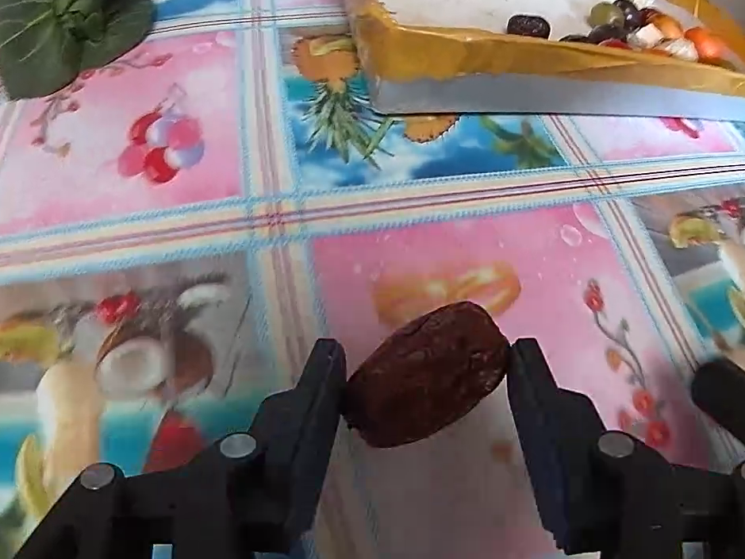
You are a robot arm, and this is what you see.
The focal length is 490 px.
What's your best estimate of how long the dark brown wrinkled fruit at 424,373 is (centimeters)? About 4.4 cm.
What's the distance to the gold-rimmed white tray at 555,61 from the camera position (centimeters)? About 20.6 cm.
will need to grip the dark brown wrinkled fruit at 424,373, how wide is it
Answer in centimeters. About 2.7 cm.
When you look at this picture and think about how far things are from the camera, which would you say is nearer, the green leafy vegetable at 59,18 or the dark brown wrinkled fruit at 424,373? The dark brown wrinkled fruit.
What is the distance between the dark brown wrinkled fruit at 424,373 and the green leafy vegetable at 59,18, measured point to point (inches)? About 10.1 in.
